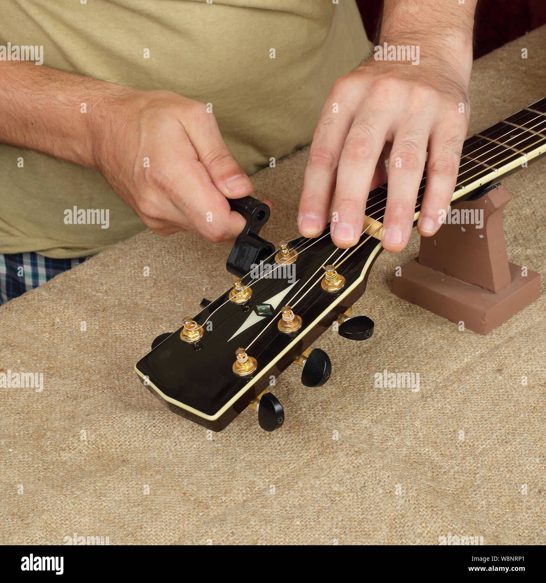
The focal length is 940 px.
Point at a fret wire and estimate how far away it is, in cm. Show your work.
Position in the image: (496, 142)
Endpoints: (475, 134), (520, 151)
Size in pixels = sqrt((520 - 475)^2 + (151 - 134)^2) = 48 px
Actual size: about 3.8 cm
Distance from the camera = focal length * actual size / size in pixels = 940 * 3.8 / 48 = 74.4 cm
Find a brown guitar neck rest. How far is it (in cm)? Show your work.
Position in the image: (469, 268)
Endpoints: (453, 321), (495, 185)
Size in pixels = sqrt((495 - 453)^2 + (321 - 185)^2) = 142 px
Actual size: about 11.0 cm
Distance from the camera = focal length * actual size / size in pixels = 940 * 11.0 / 142 = 72.8 cm
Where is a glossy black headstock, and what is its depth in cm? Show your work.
Position in the image: (256, 331)
Endpoints: (165, 400), (377, 239)
Size in pixels = sqrt((377 - 165)^2 + (400 - 239)^2) = 266 px
Actual size: about 18.1 cm
Distance from the camera = focal length * actual size / size in pixels = 940 * 18.1 / 266 = 64.0 cm
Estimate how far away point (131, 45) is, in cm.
84.2
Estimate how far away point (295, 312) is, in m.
0.641
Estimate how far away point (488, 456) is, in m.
0.629
